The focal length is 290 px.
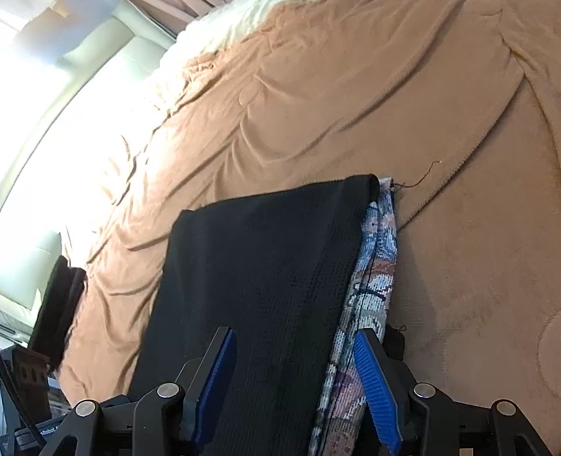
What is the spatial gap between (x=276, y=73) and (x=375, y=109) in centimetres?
24.5

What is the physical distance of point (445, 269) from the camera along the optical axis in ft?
0.51

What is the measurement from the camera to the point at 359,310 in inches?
5.63

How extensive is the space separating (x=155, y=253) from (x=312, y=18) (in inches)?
20.16

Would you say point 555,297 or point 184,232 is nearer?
point 555,297

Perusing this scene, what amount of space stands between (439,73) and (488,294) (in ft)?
0.70

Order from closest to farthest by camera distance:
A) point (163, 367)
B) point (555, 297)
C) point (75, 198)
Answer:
point (555, 297)
point (163, 367)
point (75, 198)

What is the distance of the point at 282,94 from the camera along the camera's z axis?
0.40 meters

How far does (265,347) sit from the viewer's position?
0.16 meters

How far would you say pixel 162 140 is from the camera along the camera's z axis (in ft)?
2.41

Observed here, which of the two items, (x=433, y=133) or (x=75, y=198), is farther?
(x=75, y=198)

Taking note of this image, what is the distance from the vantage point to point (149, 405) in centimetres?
6.4

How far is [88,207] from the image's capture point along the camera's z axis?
824 mm

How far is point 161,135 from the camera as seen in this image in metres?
0.76

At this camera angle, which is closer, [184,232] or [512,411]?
[512,411]

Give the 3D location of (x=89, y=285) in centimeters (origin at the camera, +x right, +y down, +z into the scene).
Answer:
(-47.4, 12.6, 63.6)

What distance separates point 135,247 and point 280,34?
51.2 cm

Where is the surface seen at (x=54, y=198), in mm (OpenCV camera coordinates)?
(-808, -131, 868)

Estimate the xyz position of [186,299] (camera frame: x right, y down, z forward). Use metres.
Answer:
(-0.079, 0.058, 0.241)

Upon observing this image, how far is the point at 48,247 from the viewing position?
0.82 metres

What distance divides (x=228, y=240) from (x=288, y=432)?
5.88 inches

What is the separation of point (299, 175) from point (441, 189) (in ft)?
0.46

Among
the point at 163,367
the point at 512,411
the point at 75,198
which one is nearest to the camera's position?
the point at 512,411
